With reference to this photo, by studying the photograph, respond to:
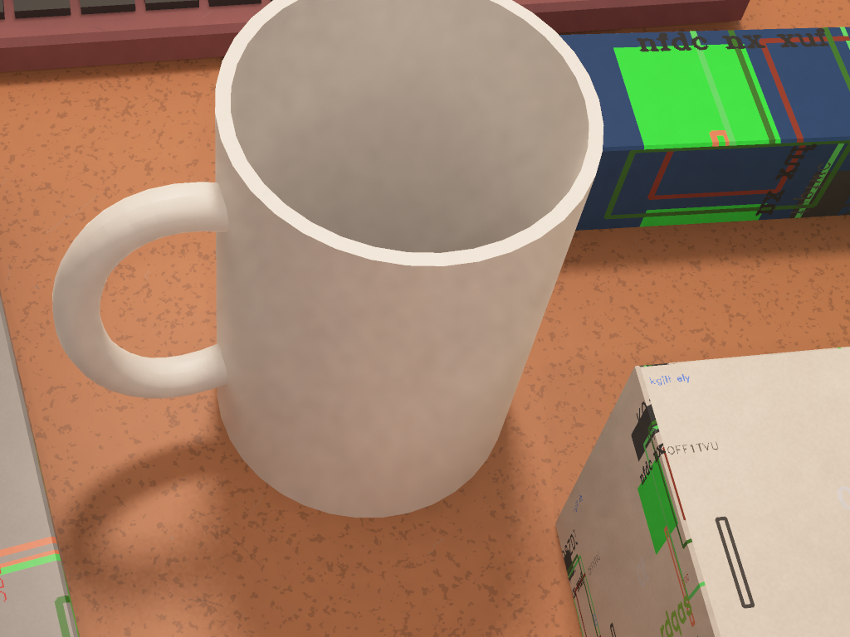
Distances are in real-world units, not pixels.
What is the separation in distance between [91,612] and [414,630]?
7.7 centimetres

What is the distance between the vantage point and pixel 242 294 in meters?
0.282

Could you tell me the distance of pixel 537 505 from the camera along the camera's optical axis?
0.347 m

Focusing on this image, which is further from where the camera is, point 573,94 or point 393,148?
point 393,148

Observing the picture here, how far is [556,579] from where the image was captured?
0.337 meters

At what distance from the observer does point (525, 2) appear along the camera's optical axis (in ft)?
1.401

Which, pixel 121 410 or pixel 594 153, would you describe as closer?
pixel 594 153

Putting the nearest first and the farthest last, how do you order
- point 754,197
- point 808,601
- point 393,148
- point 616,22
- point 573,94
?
point 808,601 → point 573,94 → point 393,148 → point 754,197 → point 616,22

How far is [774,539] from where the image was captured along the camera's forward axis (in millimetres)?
259

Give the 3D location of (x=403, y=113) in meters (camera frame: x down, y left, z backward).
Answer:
(-0.049, 0.005, -0.322)

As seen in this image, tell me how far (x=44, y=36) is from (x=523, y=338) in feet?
0.618

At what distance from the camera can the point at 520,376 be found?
32.4 centimetres

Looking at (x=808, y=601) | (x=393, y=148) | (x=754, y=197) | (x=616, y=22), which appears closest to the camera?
(x=808, y=601)

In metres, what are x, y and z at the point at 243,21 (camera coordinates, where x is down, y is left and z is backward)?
(-0.090, 0.055, -0.407)

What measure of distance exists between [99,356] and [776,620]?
153mm

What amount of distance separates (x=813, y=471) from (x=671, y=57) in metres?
0.160

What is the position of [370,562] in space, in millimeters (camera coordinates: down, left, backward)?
(61, 14, -333)

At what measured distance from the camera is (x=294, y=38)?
11.32 inches

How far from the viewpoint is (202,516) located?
0.334 meters

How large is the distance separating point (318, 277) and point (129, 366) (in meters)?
0.074

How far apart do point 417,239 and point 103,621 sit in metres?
0.127

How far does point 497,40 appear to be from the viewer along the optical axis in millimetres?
293
